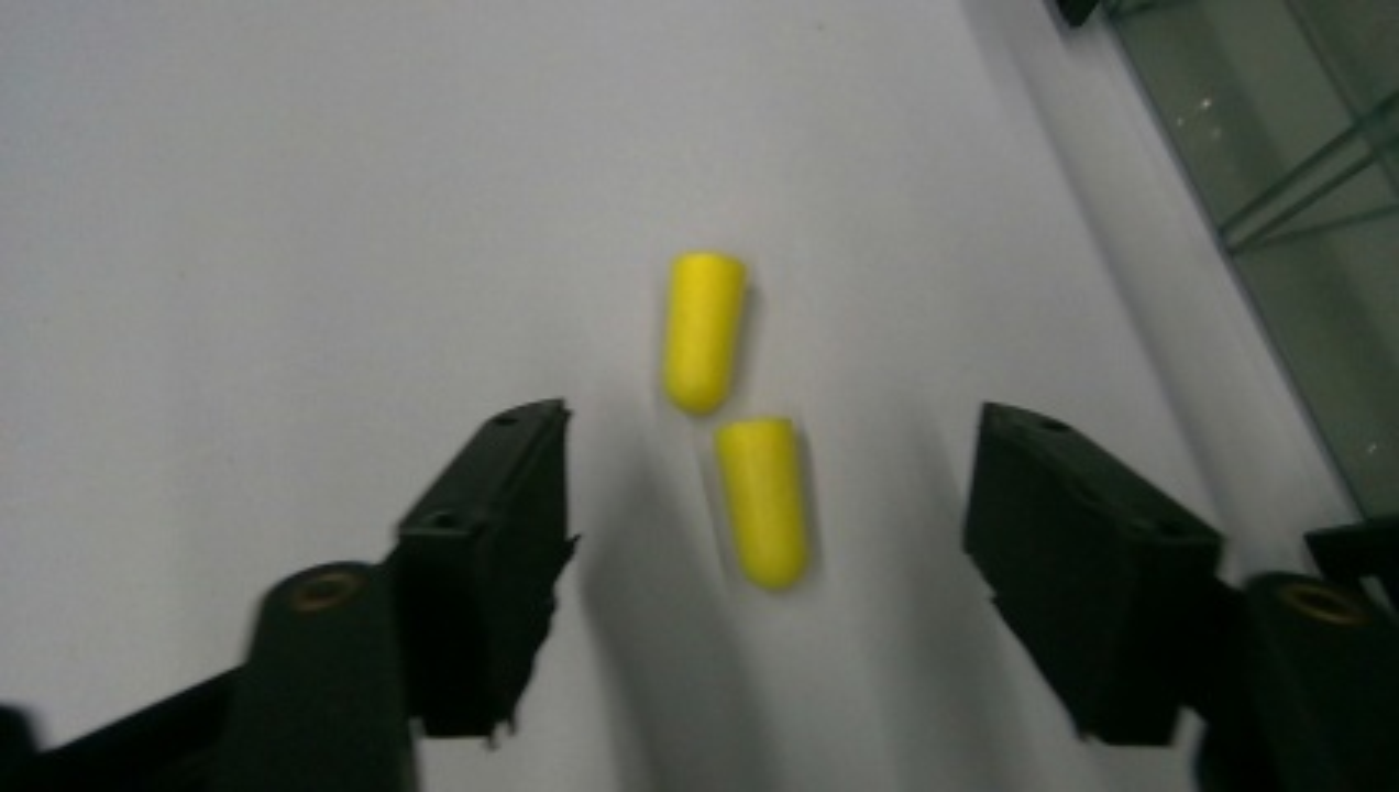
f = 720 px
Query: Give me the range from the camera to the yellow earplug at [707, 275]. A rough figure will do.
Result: 11 cm
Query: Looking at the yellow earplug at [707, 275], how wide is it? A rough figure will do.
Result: 1 cm
